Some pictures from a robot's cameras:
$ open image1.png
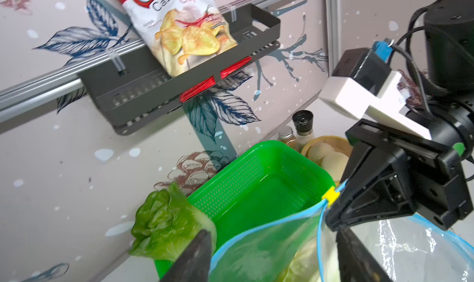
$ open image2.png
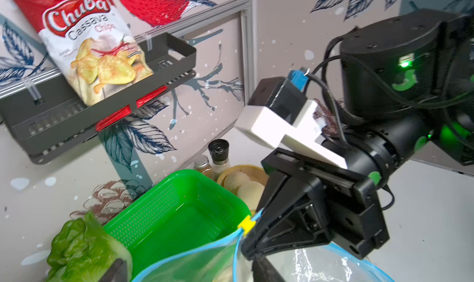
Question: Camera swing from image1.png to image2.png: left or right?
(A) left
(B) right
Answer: (B)

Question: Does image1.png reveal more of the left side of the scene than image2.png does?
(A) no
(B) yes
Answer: (B)

